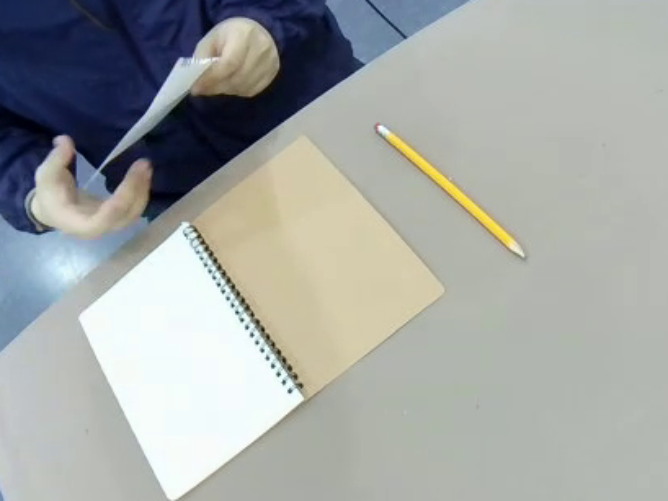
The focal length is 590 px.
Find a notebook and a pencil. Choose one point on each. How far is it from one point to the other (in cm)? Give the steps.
Notebook: at (268, 294), depth ≈ 49.2 cm
Pencil: at (394, 139), depth ≈ 49.5 cm
Offset in the image plane ≈ 17.3 cm
Depth offset = 49.5 - 49.2 = 0.3 cm
Distance = sqrt(offset in the image plane^2 + depth offset^2) = sqrt(17.3^2 + 0.3^2) = 17.3 cm
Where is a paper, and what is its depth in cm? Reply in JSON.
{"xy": [198, 389], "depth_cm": 48.2}
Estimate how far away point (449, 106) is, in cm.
49.9
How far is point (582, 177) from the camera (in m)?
0.448
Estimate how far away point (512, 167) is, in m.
0.466
